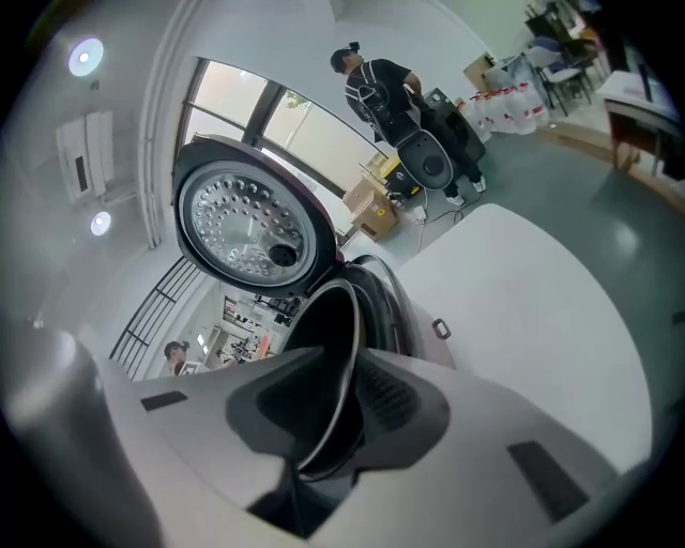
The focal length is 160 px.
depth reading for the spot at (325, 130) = 2.00 metres
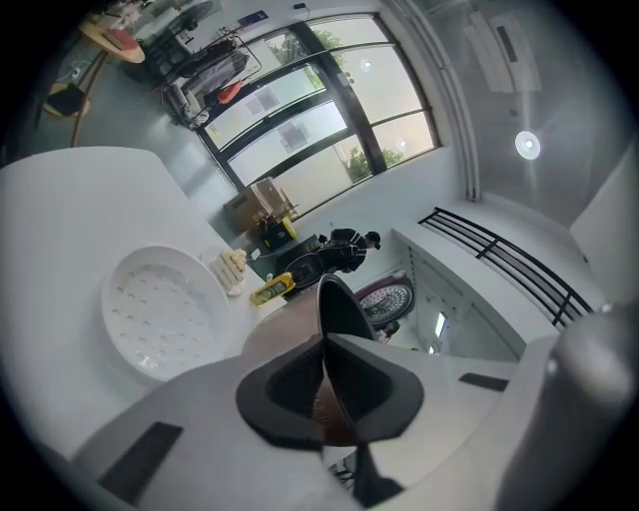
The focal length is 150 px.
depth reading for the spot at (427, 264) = 2.84 metres
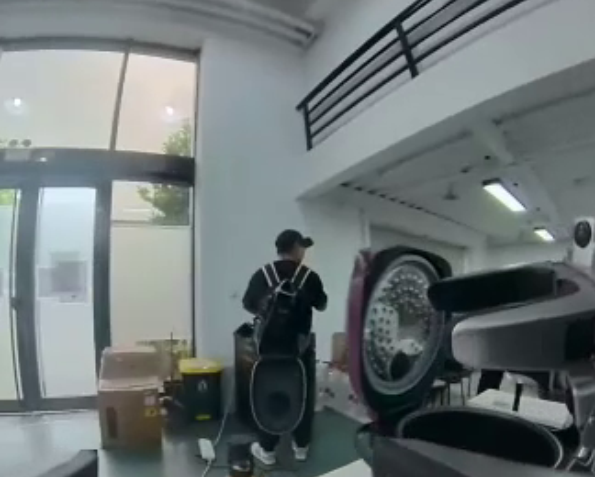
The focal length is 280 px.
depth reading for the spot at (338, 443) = 1.79 metres
